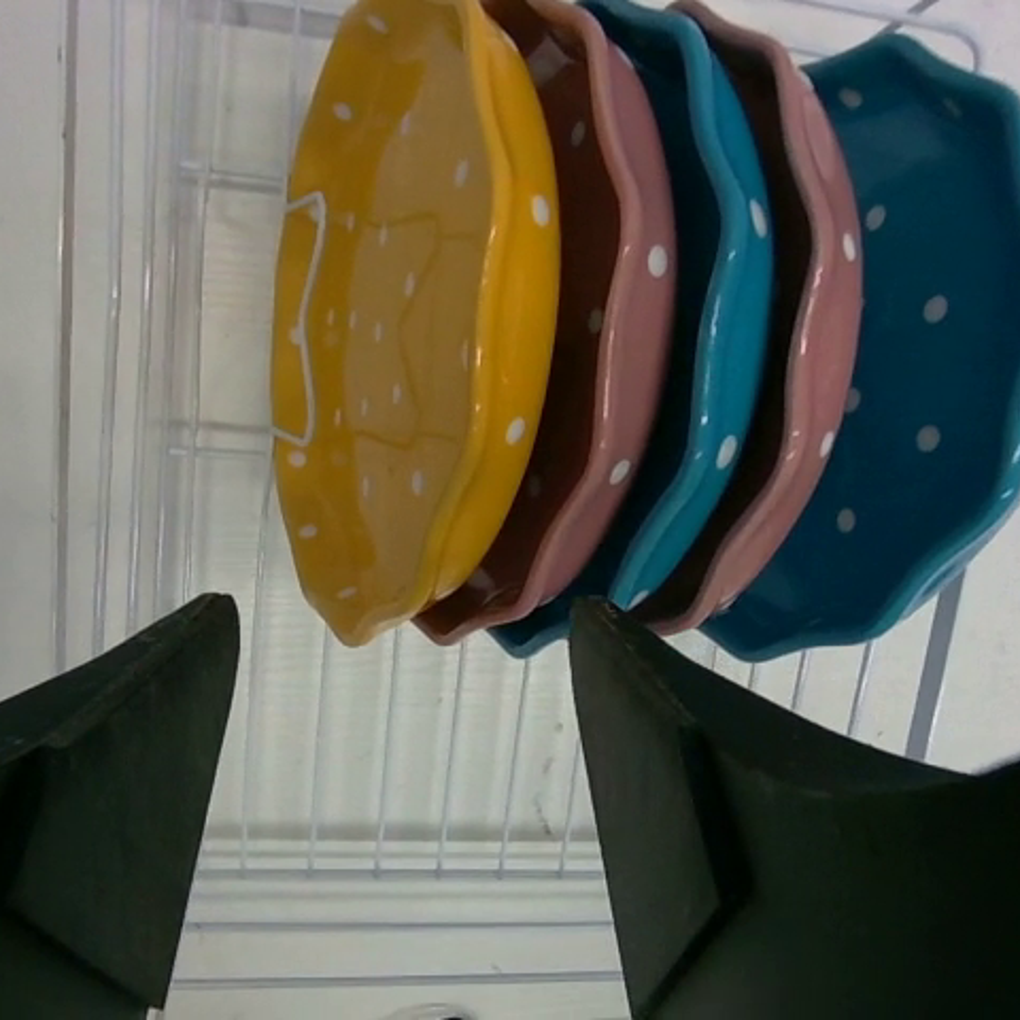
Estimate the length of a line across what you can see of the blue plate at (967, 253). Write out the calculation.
True size: about 14.7 cm
Edge pixels: (860, 641), (966, 73)
Size in pixels = sqrt((966 - 860)^2 + (641 - 73)^2) = 578 px
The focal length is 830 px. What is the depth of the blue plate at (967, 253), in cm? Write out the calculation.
Depth = focal length * true size / size in pixels = 830 * 14.7 / 578 = 21.1 cm
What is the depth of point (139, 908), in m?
0.10
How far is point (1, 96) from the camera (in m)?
0.31
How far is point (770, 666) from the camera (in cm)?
40.9
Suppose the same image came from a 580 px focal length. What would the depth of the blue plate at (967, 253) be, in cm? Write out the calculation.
Depth = focal length * true size / size in pixels = 580 * 14.7 / 578 = 14.8 cm
